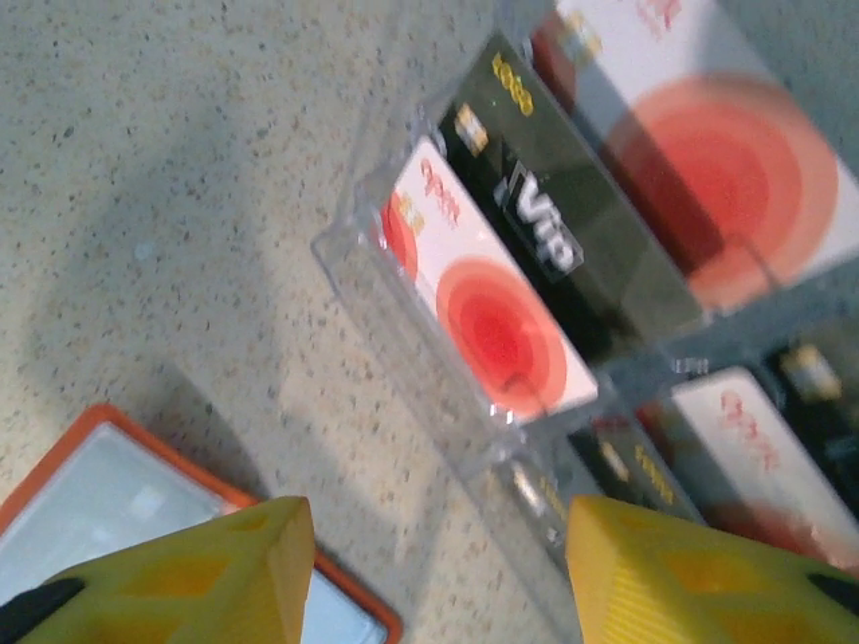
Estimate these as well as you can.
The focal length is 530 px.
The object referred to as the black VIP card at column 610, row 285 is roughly 0.083 meters long.
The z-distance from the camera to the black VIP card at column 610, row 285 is 0.132 meters.
